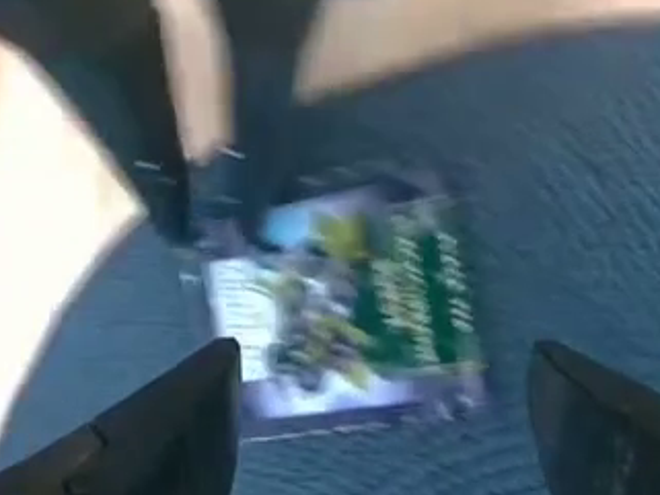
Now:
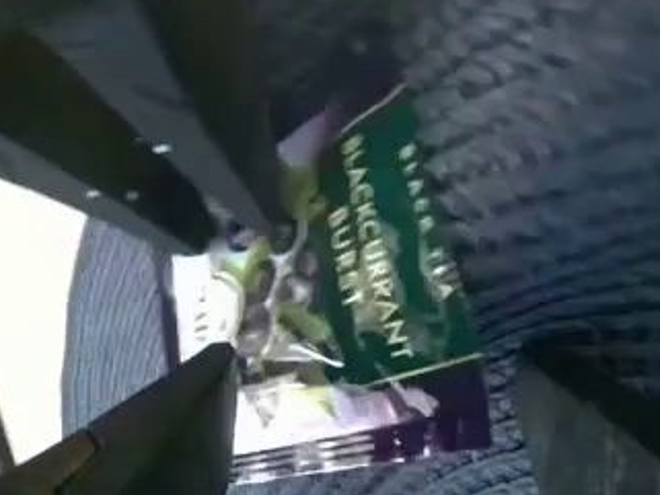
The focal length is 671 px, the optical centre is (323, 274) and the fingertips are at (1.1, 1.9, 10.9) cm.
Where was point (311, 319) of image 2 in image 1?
[351, 330]
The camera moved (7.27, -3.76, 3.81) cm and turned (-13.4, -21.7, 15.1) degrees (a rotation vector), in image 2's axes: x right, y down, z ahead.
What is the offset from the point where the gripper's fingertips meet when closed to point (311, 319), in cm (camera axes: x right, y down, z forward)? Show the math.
Match in image 1: (351, 330)
Lens distortion: small
With the camera's turn undone = (351, 330) rotated by (13.4, 21.7, -15.1) degrees = (616, 123)
Disparity in x = 616 − 311 = 305 px
Pixels from centre = 616 − 323 = 293 px
Depth = (focal length × move right − pixels from centre × move ahead) / disparity = (671 × 7.27 − 293 × 3.81) / 305 = (4878.17 − 1116.33) / 305 = 3761.84 / 305 = 12.3 cm
Right of the camera = (x − centre x) × depth / focal length = (311 − 323) × 12.3 / 671 = -0.2 cm
Down from the camera = (y − centre y) × depth / focal length = (319 − 274) × 12.3 / 671 = 0.8 cm
From the fingertips = (right, down, depth) − fingertips = (-0.2, 0.8, 12.3) − (1.1, 1.9, 10.9) = (-1.3, -1.1, 1.4) cm
Is that point where the fingertips would close? no
